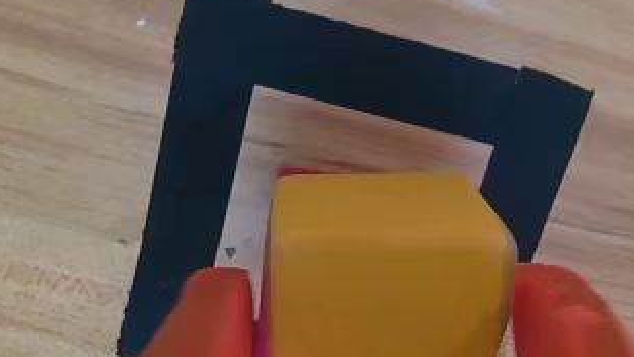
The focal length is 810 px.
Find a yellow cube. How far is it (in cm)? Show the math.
Pixel: (388, 263)
Endpoints: (271, 310), (507, 310)
Apparent span = 507 - 271 = 236 px
Actual span: about 3.8 cm
Depth = focal length * actual span / apparent span = 810 * 3.8 / 236 = 13.0 cm
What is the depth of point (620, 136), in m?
0.20
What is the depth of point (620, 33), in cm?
19.6
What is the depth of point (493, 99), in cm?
20.1
